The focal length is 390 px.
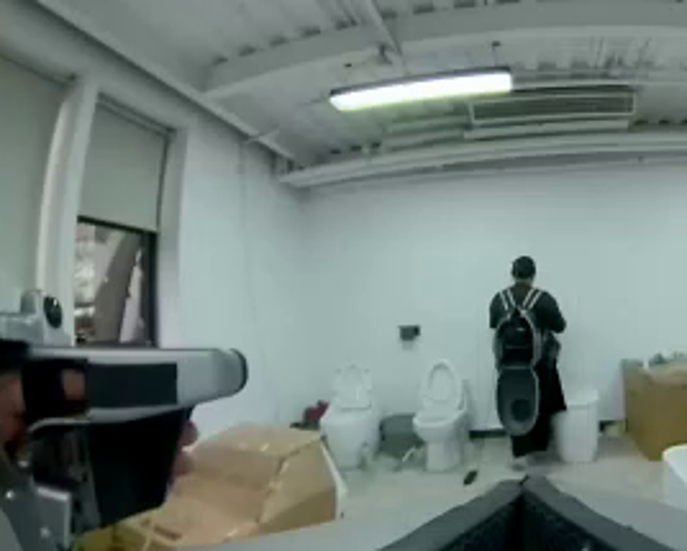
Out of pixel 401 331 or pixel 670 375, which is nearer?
pixel 670 375

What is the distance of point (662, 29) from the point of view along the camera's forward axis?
4.625 ft

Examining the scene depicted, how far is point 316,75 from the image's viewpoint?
273.4 cm

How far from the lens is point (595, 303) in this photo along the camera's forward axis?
2.793 meters

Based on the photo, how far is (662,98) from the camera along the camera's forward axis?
228.4 centimetres

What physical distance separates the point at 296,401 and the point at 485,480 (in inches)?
80.51

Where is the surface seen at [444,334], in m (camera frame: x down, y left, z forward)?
(0.532, -0.877, 3.402)

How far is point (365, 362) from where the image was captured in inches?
147.08

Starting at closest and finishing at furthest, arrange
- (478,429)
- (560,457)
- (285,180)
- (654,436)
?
(654,436) → (560,457) → (478,429) → (285,180)

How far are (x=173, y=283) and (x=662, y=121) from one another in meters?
4.254

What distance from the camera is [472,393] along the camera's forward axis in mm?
3235

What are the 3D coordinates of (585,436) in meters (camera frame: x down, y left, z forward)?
(1.150, -1.575, 2.162)

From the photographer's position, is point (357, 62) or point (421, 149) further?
point (421, 149)

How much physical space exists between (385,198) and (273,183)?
109.0cm

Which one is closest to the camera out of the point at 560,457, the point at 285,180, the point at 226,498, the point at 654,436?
the point at 226,498

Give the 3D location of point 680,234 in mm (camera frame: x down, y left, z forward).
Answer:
(-419, -2835, 2471)

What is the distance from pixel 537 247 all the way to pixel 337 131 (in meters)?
2.094

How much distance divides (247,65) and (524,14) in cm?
176.7

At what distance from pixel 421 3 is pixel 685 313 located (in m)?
3.160

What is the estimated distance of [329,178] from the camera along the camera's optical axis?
12.177 feet

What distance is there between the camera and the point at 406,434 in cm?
308.3

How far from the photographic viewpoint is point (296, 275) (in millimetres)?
4126

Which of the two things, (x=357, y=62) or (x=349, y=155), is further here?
(x=349, y=155)
